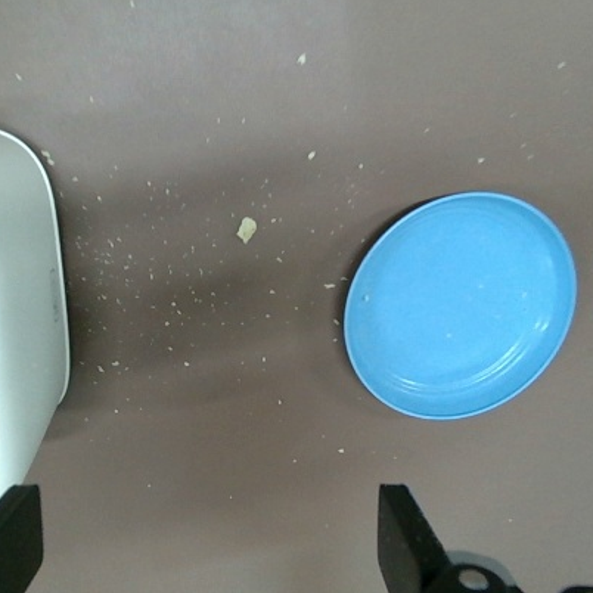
Width across the blue plate, please. (in mm) Just the number.
196
the depth at the blue plate (mm)? Just the number.
482
